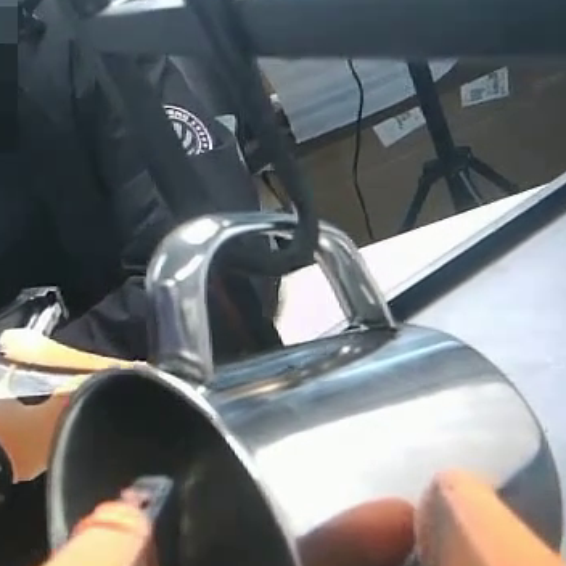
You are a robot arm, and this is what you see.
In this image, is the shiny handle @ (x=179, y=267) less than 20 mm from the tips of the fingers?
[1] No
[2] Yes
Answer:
[1]
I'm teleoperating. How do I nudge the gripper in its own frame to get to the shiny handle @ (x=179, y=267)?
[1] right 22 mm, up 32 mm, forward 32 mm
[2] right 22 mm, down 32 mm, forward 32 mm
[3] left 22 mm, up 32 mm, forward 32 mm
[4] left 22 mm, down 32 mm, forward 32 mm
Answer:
[3]
